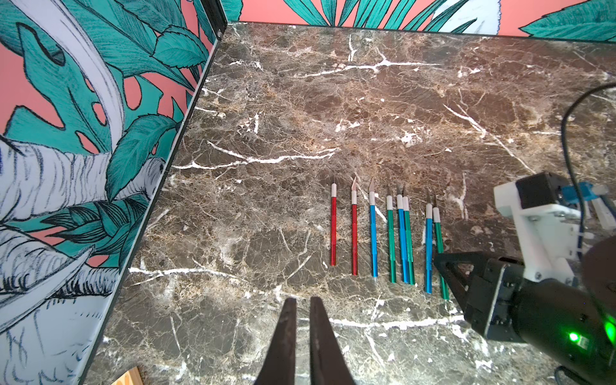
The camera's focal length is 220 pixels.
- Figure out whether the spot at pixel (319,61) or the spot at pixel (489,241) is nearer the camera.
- The spot at pixel (489,241) is the nearer one.
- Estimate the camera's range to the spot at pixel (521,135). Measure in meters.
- Approximately 0.352 m.
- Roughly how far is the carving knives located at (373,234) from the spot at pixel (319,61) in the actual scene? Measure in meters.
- roughly 0.335 m
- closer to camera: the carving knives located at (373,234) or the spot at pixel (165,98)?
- the carving knives located at (373,234)
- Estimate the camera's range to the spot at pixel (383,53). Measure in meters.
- 0.434 m.
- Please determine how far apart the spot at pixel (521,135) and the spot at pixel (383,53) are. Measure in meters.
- Just about 0.272 m.
